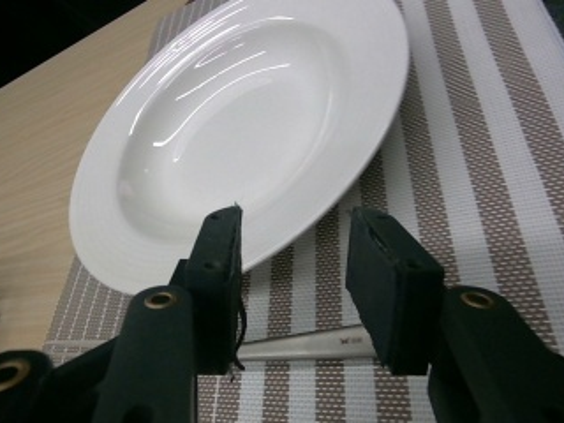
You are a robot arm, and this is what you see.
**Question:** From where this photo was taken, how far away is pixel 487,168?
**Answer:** 16.1 centimeters

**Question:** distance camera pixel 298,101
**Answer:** 22.6 centimeters

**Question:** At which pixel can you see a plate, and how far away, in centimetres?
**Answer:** 242,124, 24.3 centimeters

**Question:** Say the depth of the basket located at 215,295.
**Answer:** I don't see any basket in this image.

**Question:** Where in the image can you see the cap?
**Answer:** I can't find the cap in this picture.

